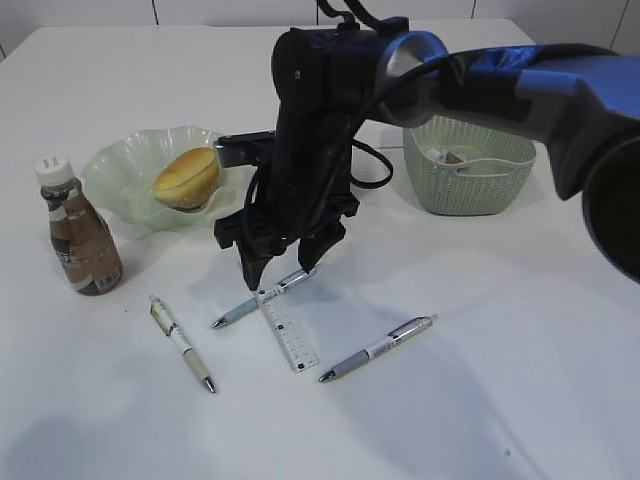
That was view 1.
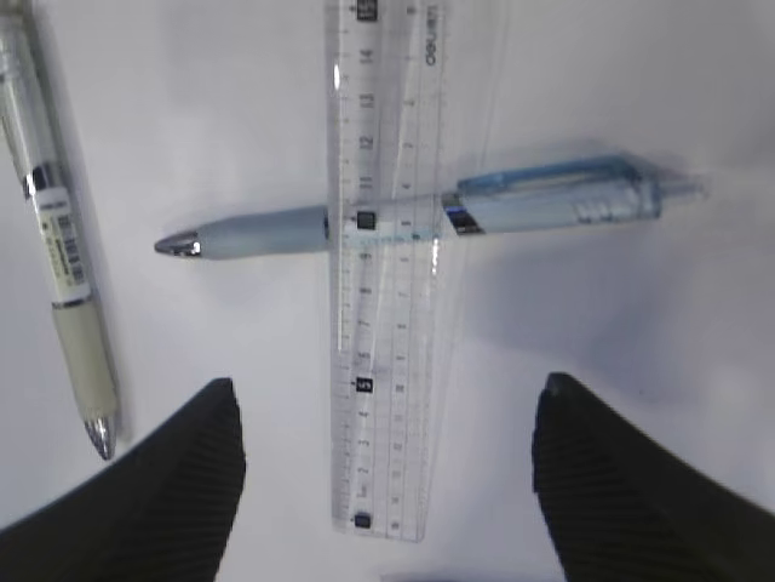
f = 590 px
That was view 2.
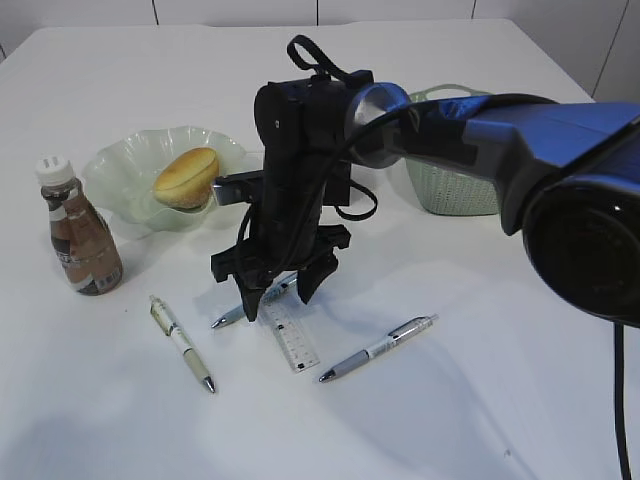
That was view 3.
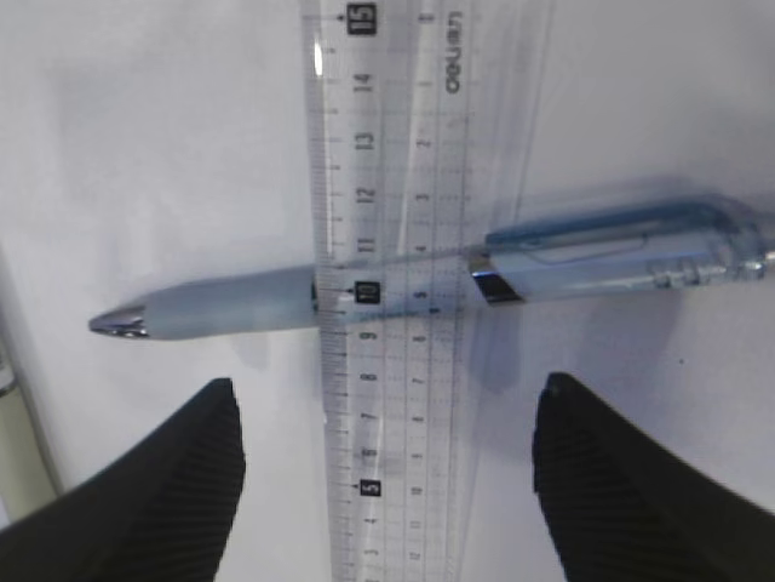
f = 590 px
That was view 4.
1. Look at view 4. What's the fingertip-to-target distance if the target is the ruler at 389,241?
That's about 3.1 centimeters.
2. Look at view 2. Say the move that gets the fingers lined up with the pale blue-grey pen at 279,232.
Roughly 2.9 centimeters left and 1.3 centimeters up.
